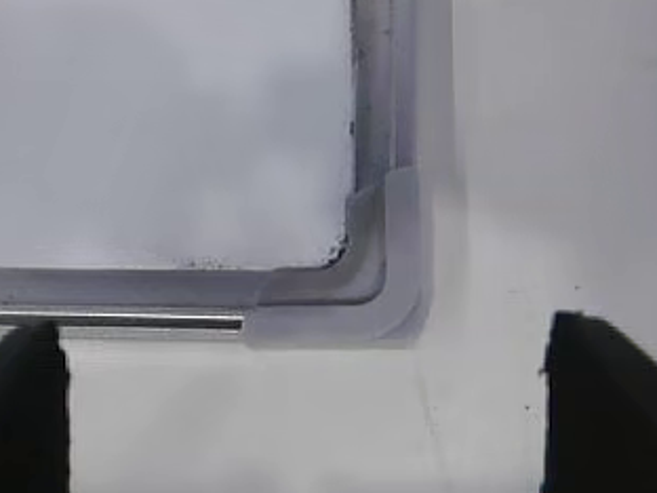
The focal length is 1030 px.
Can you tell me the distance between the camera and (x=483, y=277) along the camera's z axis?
0.290 meters

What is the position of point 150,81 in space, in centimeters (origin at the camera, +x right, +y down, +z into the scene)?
(-5.3, -4.9, 30.5)

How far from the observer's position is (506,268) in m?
0.291

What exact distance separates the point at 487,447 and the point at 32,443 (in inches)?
7.53

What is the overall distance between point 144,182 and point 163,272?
0.029m

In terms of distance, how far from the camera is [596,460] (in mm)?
105

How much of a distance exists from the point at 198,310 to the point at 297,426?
0.041m

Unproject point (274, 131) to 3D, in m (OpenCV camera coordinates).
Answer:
(-0.016, -0.034, 0.300)

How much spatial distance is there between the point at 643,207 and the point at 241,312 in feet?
0.383

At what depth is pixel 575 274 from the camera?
0.290 metres

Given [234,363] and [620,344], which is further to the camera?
[234,363]

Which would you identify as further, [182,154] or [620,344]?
[182,154]

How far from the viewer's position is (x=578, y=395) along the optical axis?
10.9 centimetres

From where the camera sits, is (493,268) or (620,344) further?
(493,268)

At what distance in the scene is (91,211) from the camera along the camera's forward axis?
0.296 meters

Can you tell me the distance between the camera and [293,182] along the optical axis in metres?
0.296

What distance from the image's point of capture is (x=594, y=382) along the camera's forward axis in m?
0.104

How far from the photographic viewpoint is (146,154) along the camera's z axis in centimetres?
30.0

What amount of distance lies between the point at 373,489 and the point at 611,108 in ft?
0.418

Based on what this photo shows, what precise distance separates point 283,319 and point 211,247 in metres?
0.033

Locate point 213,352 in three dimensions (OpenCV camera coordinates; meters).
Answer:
(-0.032, 0.029, 0.288)
